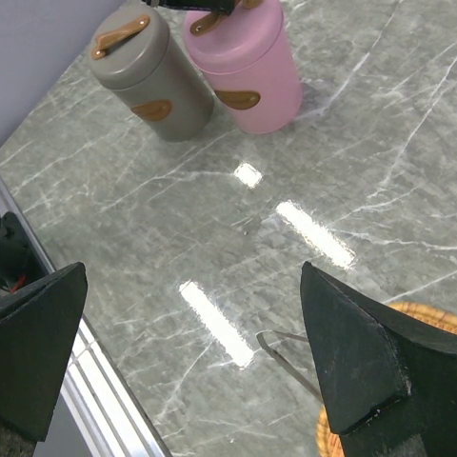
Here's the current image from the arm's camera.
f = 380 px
**Question:** how much further does the gripper need to advance to be level with the pink container at (240, 51)
**Answer:** About 289 mm along the axis.

**Question:** can u tell if the pink container at (240, 51) is left or right of gripper
**Answer:** Looks like right.

**Question:** In gripper-forward terms, how far away is the lid at (134, 33) from the tips?
**Answer:** About 365 mm along the axis.

**Question:** gripper has to go right for the tan leather strap at (107, 40)?
**Answer:** No.

**Question:** What forward distance along the gripper's axis separates the fingertips from the tan leather strap at (107, 40)?
**Answer:** The tan leather strap at (107, 40): 361 mm.

**Question:** Looking at the image, is the lid at (134, 33) situated on the gripper's left or right?
**Answer:** Looks like left.

